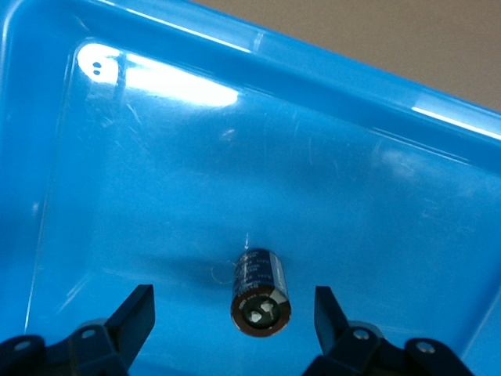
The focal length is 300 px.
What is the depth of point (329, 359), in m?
0.088
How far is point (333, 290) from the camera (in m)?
0.192
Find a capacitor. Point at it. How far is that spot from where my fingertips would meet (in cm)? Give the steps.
Where the fingertips would meet: at (233, 306), depth ≈ 16.4 cm
Capacitor: at (261, 291), depth ≈ 14.8 cm
Forward = object depth − fingertip depth = 14.8 − 16.4 = -1.6 cm
Right of the fingertips ≈ 1.5 cm
Down from the fingertips ≈ -1.3 cm
Total distance = √(forward² + right² + down²) = √((-1.6)² + 1.5² + (-1.3)²) = 2.5 cm
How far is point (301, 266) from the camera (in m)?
0.188
